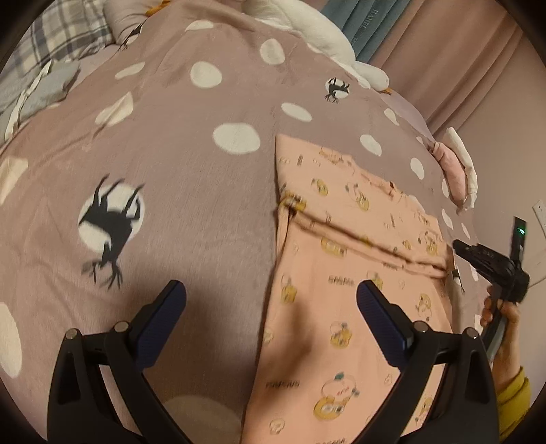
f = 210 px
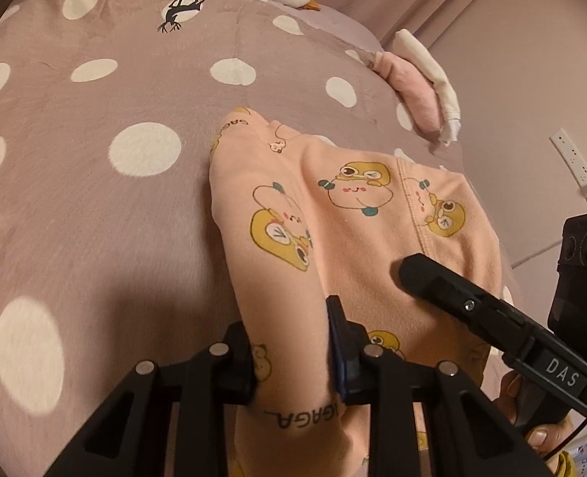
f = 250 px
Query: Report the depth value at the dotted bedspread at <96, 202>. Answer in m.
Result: It's roughly 0.132 m from the lens.
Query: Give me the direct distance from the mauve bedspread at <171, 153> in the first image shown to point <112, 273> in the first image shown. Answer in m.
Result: I'd say 0.141 m.
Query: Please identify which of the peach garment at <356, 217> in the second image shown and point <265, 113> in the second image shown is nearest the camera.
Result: Should be the peach garment at <356, 217> in the second image shown.
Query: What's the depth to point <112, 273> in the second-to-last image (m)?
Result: It's about 0.119 m away.
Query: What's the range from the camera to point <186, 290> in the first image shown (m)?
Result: Estimated at 0.139 m.
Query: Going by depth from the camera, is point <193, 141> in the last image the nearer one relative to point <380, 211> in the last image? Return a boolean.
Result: False
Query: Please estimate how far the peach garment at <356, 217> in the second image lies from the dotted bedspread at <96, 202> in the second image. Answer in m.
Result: About 0.174 m.
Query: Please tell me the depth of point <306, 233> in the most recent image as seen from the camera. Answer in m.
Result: Roughly 0.116 m from the viewpoint.
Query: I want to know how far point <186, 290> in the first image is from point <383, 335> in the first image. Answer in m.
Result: Somewhere around 0.130 m.
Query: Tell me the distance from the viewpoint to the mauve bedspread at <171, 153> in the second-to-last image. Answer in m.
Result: The mauve bedspread at <171, 153> in the second-to-last image sits about 0.201 m away.
